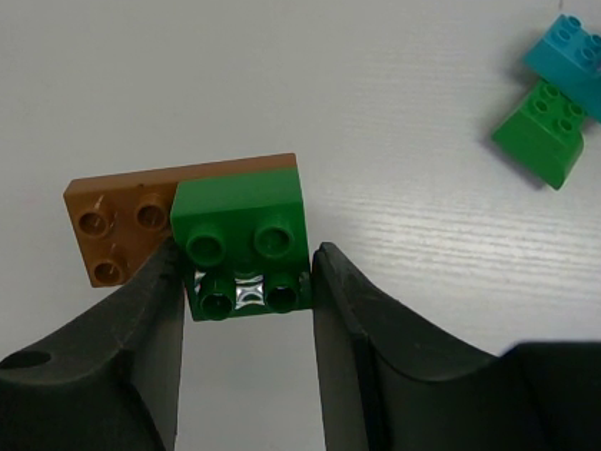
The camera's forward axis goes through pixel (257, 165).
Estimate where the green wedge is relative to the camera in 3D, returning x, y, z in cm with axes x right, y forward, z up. (15.0, 29.8, 1.5)
